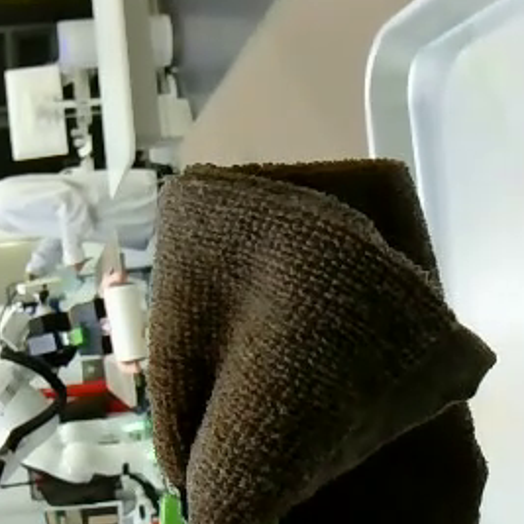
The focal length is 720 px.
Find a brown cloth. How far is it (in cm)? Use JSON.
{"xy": [316, 369], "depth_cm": 12.2}
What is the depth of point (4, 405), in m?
1.22
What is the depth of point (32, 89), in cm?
485.1
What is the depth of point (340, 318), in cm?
12.1
